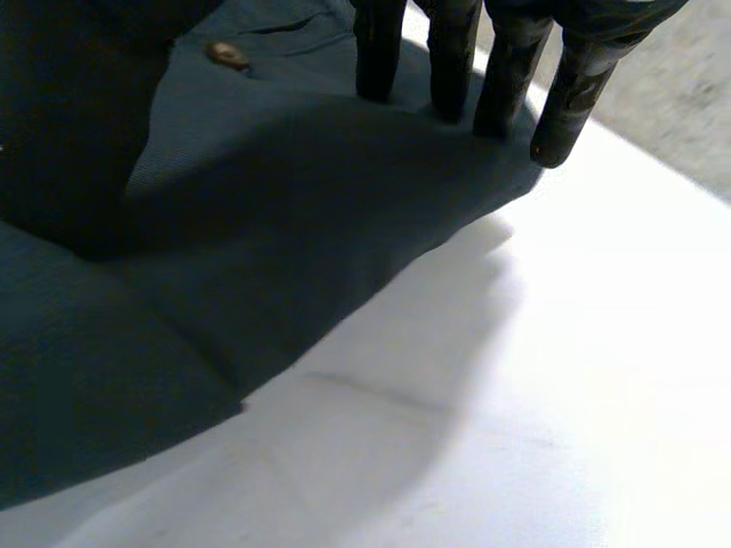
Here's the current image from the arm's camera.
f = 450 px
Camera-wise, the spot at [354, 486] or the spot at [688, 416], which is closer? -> spot at [354, 486]
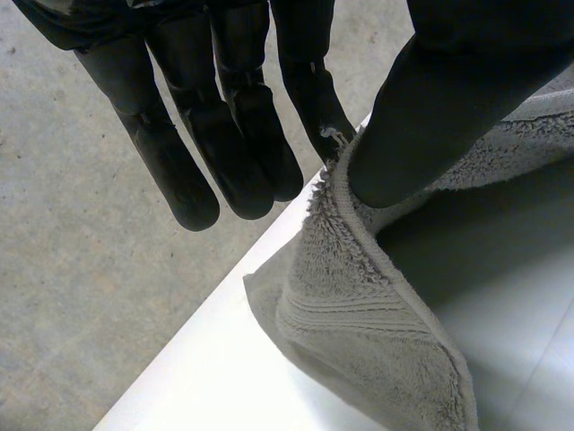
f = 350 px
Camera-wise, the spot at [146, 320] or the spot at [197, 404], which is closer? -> spot at [197, 404]
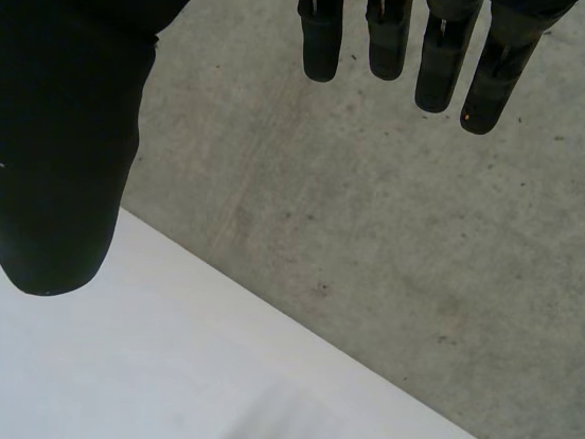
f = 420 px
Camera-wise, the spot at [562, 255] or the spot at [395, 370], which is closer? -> spot at [562, 255]
